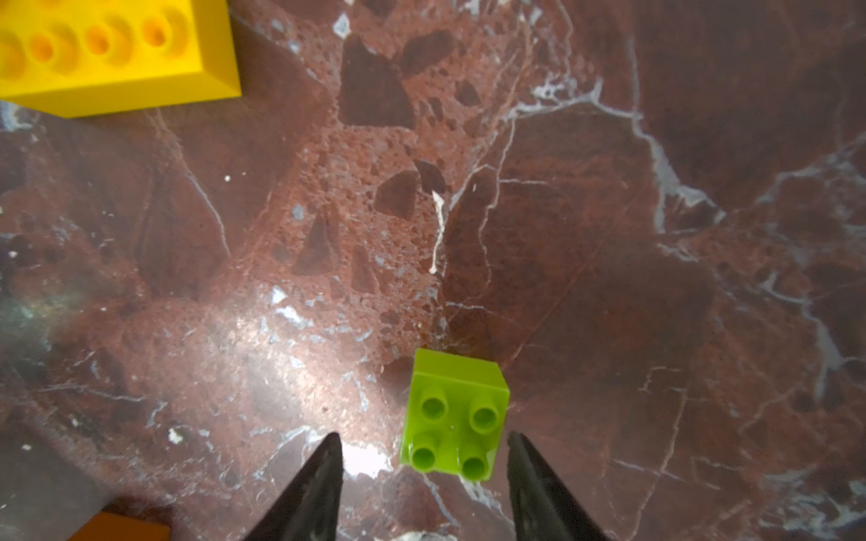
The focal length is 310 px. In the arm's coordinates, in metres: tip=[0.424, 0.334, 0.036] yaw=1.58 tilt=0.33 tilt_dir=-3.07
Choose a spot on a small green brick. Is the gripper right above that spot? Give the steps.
Small green brick: pixel (454, 418)
Where the gripper would land: (425, 440)
Gap right in the image ~ 0.009 m
Gap up in the image ~ 0.006 m
Image right, in the arm's axes = (cos(yaw), sin(yaw)) = (cos(1.58), sin(1.58)) = (-0.009, 1.000)
Image up, in the arm's axes = (-sin(yaw), cos(yaw)) = (-1.000, -0.009)
Move = gap right * image right + gap up * image up = 0.009 * (-0.009, 1.000) + 0.006 * (-1.000, -0.009) = (-0.006, 0.009) m
Target = tip + move = (0.424, 0.334) + (-0.006, 0.009) = (0.418, 0.343) m
Length of the move = sqrt((-0.006)**2 + 0.009**2) = 0.011 m
Lined up (within 0.02 m)? 0.011 < 0.02, so yes
